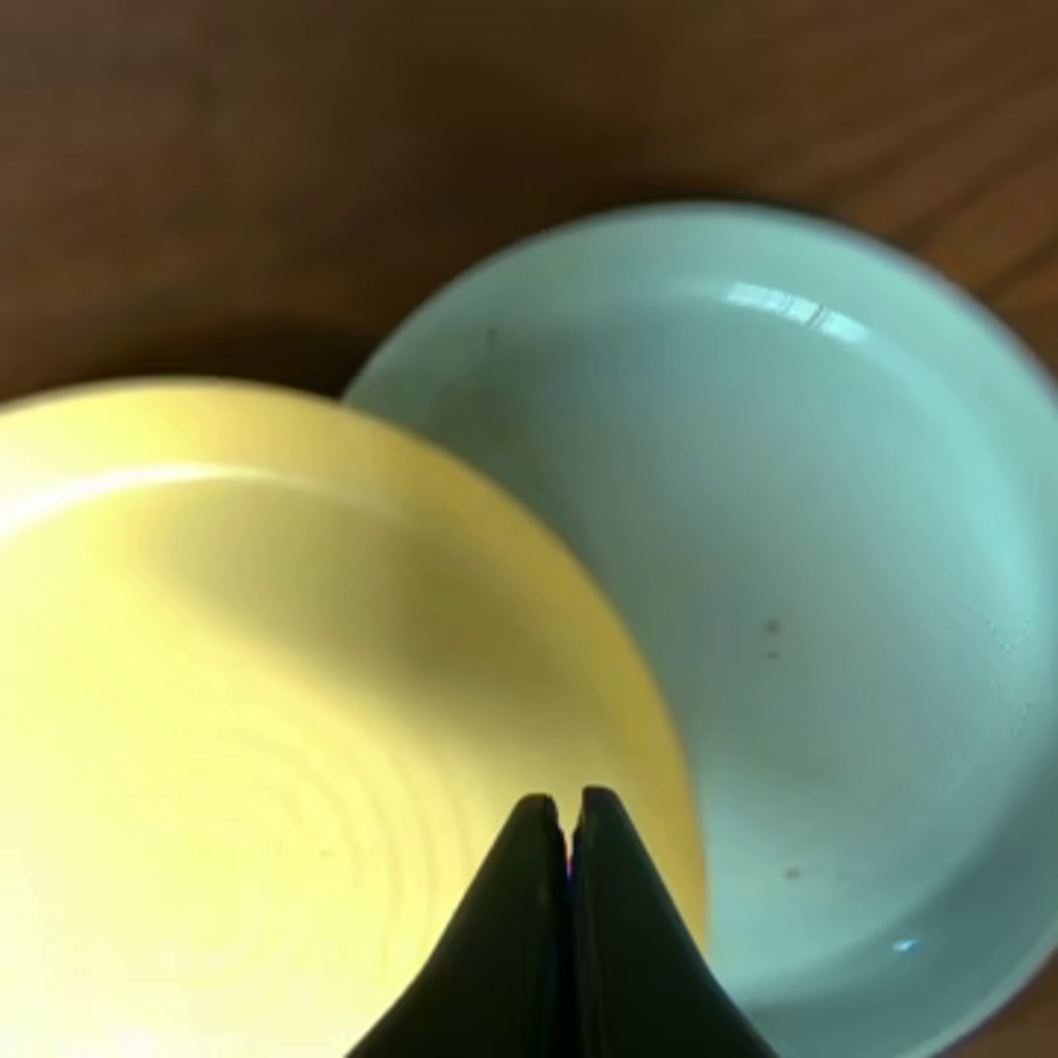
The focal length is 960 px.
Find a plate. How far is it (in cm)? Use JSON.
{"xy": [777, 427], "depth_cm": 22.3}
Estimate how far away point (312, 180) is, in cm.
22.2
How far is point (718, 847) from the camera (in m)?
0.207
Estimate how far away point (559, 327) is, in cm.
21.9
